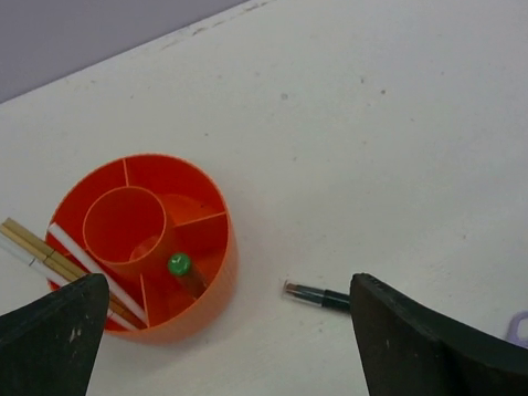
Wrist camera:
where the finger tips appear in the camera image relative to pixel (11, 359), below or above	above
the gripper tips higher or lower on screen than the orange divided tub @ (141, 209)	lower
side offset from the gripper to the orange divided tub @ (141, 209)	7 cm to the left
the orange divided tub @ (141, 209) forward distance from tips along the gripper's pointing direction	14 cm
